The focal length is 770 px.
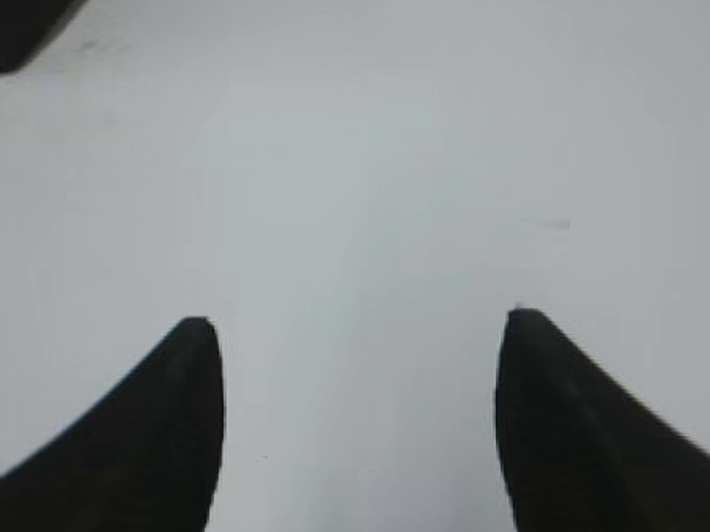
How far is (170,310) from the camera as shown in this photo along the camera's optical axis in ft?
1.115

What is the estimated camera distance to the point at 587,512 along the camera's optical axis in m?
0.085

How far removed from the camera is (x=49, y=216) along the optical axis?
1.194 feet

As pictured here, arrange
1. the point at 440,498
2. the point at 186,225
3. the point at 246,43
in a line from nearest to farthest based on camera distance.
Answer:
1. the point at 440,498
2. the point at 186,225
3. the point at 246,43

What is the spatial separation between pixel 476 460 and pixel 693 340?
0.366ft

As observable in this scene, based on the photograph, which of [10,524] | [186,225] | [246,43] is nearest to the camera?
[10,524]

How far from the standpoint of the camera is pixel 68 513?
71mm

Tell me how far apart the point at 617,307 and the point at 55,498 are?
30.6 cm

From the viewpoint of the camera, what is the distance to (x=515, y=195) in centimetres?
37.4

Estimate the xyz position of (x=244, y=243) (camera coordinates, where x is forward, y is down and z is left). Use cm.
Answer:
(35.8, -1.1, 5.1)

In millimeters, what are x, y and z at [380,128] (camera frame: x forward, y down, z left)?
(394, -71, -13)

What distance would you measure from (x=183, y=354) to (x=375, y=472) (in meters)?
0.217

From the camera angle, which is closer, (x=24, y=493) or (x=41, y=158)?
(x=24, y=493)

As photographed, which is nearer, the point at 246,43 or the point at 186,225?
the point at 186,225

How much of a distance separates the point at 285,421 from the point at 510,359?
0.215 meters

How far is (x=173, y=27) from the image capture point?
0.429 m

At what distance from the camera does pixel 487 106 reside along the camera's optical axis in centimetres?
40.3

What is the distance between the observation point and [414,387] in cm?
32.4

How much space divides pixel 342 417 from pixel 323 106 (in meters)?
0.168

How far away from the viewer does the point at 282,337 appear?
334 mm

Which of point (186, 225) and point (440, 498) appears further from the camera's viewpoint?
point (186, 225)

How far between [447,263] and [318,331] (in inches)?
2.66

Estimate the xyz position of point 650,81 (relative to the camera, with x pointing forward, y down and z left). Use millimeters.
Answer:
(414, -101, -162)
